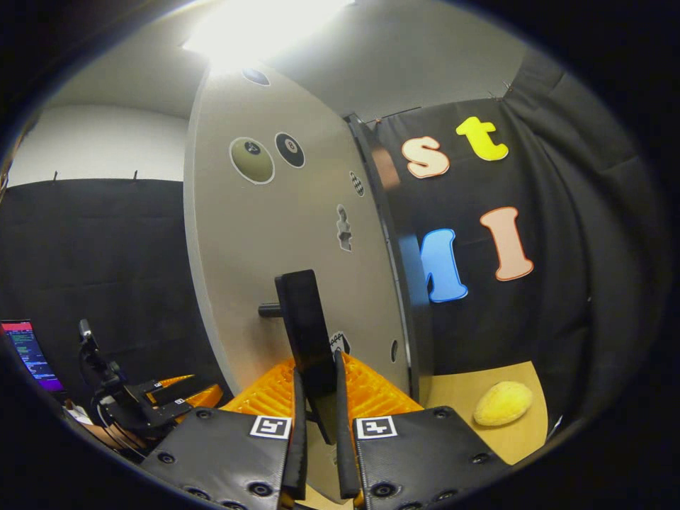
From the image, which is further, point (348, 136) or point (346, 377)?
point (348, 136)

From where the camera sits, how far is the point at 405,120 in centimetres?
87.5

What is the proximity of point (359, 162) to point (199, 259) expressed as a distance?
14.22 inches

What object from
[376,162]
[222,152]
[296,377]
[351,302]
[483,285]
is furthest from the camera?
[483,285]

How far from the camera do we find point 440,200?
780 mm

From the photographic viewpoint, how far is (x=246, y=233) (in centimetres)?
13.1

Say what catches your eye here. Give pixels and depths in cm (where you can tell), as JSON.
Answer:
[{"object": "wooden table", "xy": [469, 389], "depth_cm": 50.9}, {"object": "lit screen", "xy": [29, 353]}]

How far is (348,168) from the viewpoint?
12.71 inches

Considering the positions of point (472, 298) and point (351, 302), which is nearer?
point (351, 302)

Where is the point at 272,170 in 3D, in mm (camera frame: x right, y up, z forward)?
(-54, 79, 166)

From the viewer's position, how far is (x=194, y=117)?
107mm

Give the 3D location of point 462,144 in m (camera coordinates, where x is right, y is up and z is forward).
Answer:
(0.529, 0.526, 0.745)

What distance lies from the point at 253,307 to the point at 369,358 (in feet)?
0.612

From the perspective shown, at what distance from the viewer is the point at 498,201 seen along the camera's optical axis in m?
0.675

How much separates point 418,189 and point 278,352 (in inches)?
33.76

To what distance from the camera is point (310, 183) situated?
0.215m

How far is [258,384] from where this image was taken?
0.297 feet

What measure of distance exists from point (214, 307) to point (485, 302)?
842 millimetres
